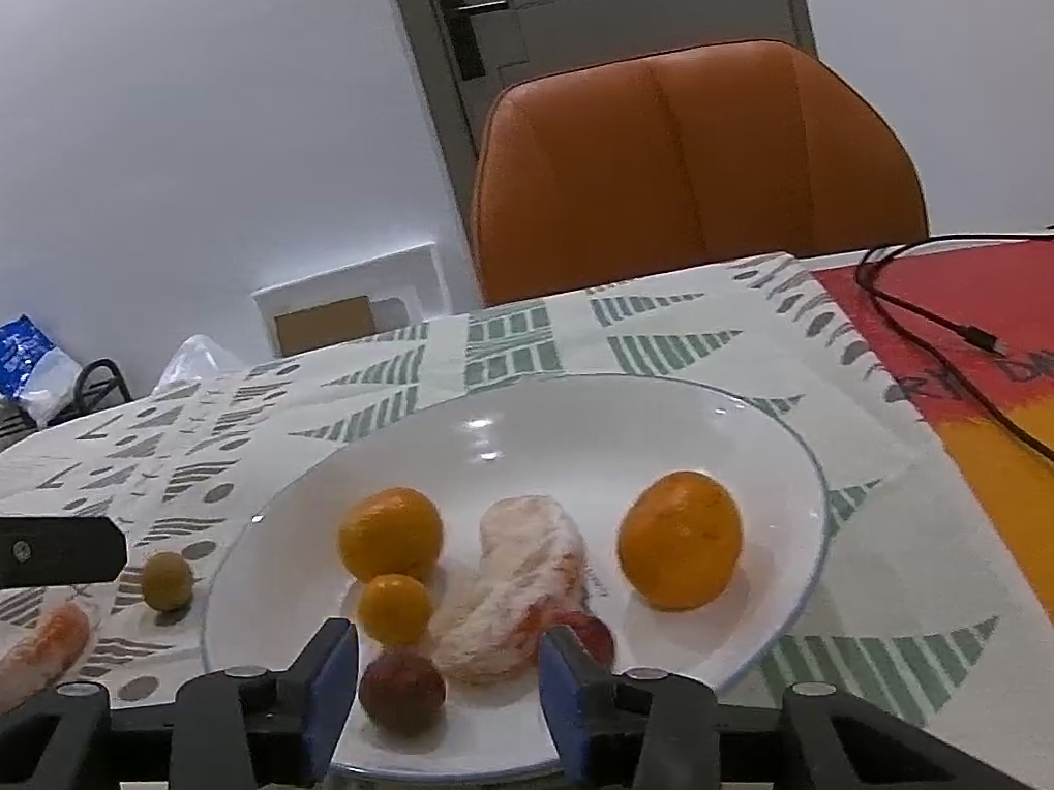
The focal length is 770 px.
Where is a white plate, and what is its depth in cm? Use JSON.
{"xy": [585, 441], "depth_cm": 31.1}
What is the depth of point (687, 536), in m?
0.222
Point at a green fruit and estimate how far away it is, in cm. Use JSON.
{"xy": [166, 576], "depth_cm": 32.4}
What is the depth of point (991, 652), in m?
0.173
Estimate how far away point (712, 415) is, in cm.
27.7
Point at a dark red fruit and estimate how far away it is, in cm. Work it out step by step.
Location: (401, 688)
Endpoints: (373, 661), (434, 723)
Size in the image = √((434 − 373)² + (723 − 661)²) = 87 px
Real size ≈ 2.5 cm
Distance from the camera = focal length × real size / size in the image = 770 × 2.5 / 87 = 22.1 cm
